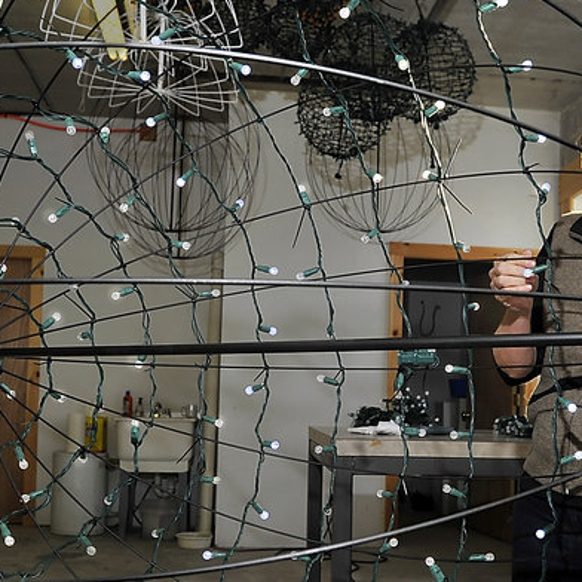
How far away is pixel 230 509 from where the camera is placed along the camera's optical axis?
5305mm

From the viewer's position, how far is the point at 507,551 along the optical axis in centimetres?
529

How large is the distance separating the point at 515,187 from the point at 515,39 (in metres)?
1.04

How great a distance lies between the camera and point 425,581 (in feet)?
14.3

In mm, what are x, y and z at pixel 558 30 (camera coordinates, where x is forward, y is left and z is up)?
(4768, -1341, 1296)

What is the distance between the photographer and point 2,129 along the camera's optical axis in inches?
237

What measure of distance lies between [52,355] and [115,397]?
206 inches

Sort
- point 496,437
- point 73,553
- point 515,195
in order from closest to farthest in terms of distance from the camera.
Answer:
point 496,437, point 73,553, point 515,195

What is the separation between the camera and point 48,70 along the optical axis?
5.25 metres

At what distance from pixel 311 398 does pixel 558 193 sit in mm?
1901

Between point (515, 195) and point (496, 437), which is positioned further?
point (515, 195)

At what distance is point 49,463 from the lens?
18.9 ft

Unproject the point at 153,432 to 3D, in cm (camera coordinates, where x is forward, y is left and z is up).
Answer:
(554, 84, -87)

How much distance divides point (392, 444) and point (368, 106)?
5.89 ft

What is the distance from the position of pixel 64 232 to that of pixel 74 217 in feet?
1.36

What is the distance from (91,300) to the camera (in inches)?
230

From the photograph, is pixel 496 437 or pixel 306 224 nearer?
pixel 496 437

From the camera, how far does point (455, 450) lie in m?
2.10

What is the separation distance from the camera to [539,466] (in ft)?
4.50

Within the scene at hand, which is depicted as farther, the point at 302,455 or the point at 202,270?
the point at 202,270

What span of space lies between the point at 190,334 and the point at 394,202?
5.82ft

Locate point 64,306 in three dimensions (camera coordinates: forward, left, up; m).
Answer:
(5.60, 1.39, -0.10)

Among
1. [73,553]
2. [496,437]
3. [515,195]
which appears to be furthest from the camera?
[515,195]
